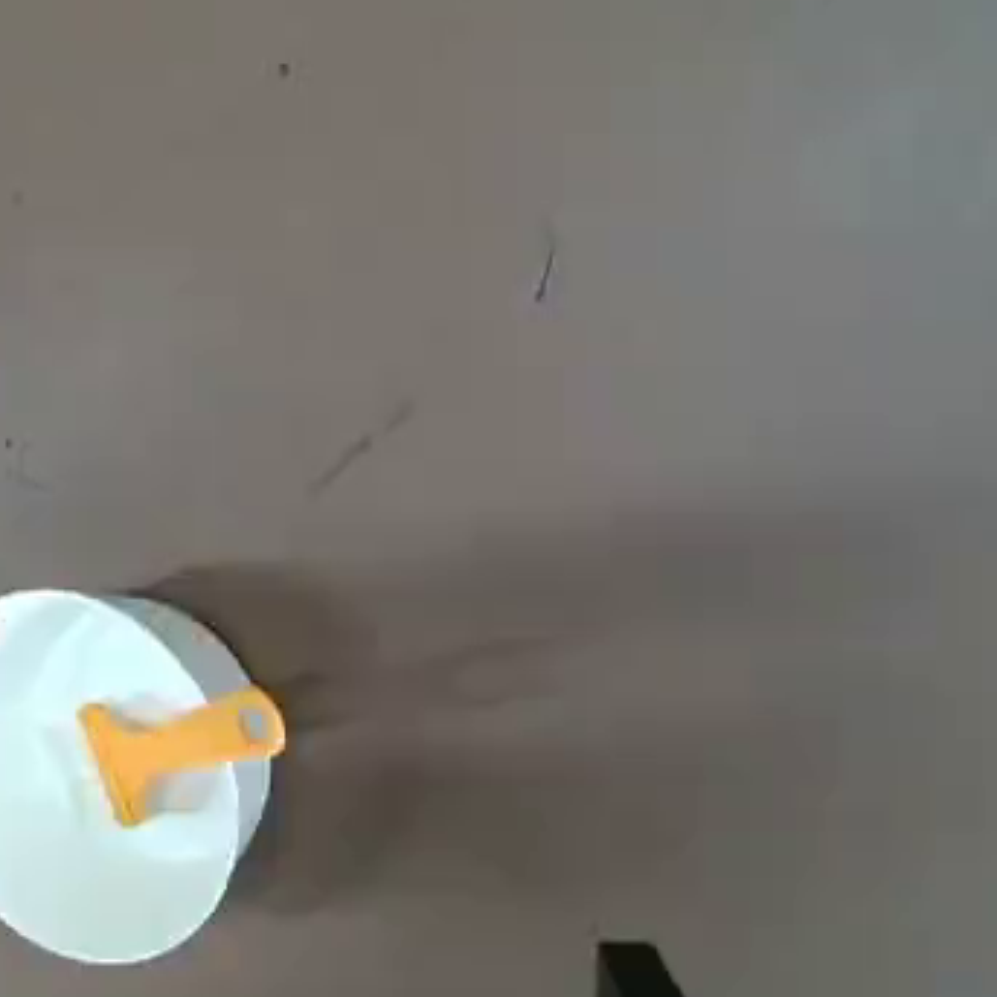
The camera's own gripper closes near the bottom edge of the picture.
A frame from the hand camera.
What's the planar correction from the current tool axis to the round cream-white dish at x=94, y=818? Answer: 3.0 in to the left; 2.5 in down.
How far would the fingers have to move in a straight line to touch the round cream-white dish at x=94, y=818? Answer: ~9.8 in.
